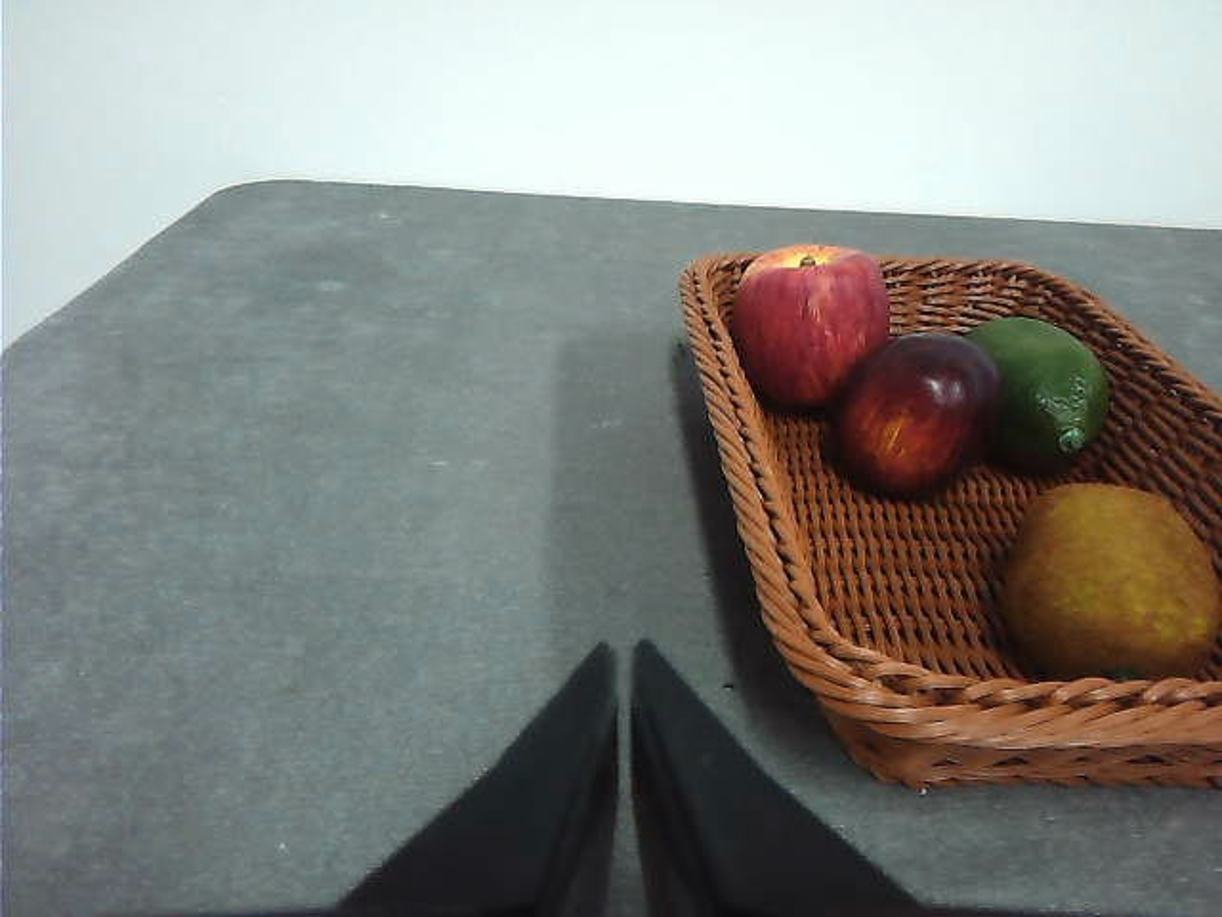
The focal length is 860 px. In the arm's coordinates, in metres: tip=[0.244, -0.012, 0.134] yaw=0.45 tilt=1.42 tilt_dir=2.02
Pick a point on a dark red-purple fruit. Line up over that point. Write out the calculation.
Dark red-purple fruit: pixel (913, 409)
Going straight down, the gripper lands: below the picture
Error right in the picture ≈ 0.106 m
Error up in the picture ≈ 0.196 m
Picture right, in the arm's axes = (cos(yaw), sin(yaw)) = (cos(0.45), sin(0.45)) = (0.900, 0.435)
Picture up, in the arm's axes = (-sin(yaw), cos(yaw)) = (-0.435, 0.900)
Move = error right × picture right + error up × picture up = 0.106 × (0.900, 0.435) + 0.196 × (-0.435, 0.900) = (0.010, 0.223) m
New position = tip + move = (0.244, -0.012) + (0.010, 0.223) = (0.254, 0.211) m
Distance to move = √(0.010² + 0.223²) = 0.223 m
Lined up before moving (within 0.02 m)? 0.223 ≥ 0.02, so no
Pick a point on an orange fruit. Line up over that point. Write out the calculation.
Orange fruit: pixel (1114, 579)
Going straight down, the gripper lands: below the picture
Error right in the picture ≈ 0.140 m
Error up in the picture ≈ 0.108 m
Picture right, in the arm's axes = (cos(yaw), sin(yaw)) = (cos(0.45), sin(0.45)) = (0.900, 0.435)
Picture up, in the arm's axes = (-sin(yaw), cos(yaw)) = (-0.435, 0.900)
Move = error right × picture right + error up × picture up = 0.140 × (0.900, 0.435) + 0.108 × (-0.435, 0.900) = (0.079, 0.158) m
New position = tip + move = (0.244, -0.012) + (0.079, 0.158) = (0.323, 0.146) m
Distance to move = √(0.079² + 0.158²) = 0.177 m
Lined up before moving (within 0.02 m)? 0.177 ≥ 0.02, so no
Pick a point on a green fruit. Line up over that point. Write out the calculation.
Green fruit: pixel (1041, 388)
Going straight down, the gripper lands: below the picture
Error right in the picture ≈ 0.164 m
Error up in the picture ≈ 0.223 m
Picture right, in the arm's axes = (cos(yaw), sin(yaw)) = (cos(0.45), sin(0.45)) = (0.900, 0.435)
Picture up, in the arm's axes = (-sin(yaw), cos(yaw)) = (-0.435, 0.900)
Move = error right × picture right + error up × picture up = 0.164 × (0.900, 0.435) + 0.223 × (-0.435, 0.900) = (0.051, 0.272) m
New position = tip + move = (0.244, -0.012) + (0.051, 0.272) = (0.295, 0.260) m
Distance to move = √(0.051² + 0.272²) = 0.277 m
Lined up before moving (within 0.02 m)? 0.277 ≥ 0.02, so no
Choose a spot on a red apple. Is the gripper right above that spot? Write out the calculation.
Red apple: pixel (808, 319)
Going straight down, the gripper lands: below the picture
Error right in the picture ≈ 0.076 m
Error up in the picture ≈ 0.254 m
Picture right, in the arm's axes = (cos(yaw), sin(yaw)) = (cos(0.45), sin(0.45)) = (0.900, 0.435)
Picture up, in the arm's axes = (-sin(yaw), cos(yaw)) = (-0.435, 0.900)
Move = error right × picture right + error up × picture up = 0.076 × (0.900, 0.435) + 0.254 × (-0.435, 0.900) = (-0.042, 0.262) m
New position = tip + move = (0.244, -0.012) + (-0.042, 0.262) = (0.202, 0.250) m
Distance to move = √((-0.042)² + 0.262²) = 0.265 m
Lined up (within 0.02 m)? 0.265 ≥ 0.02, so no
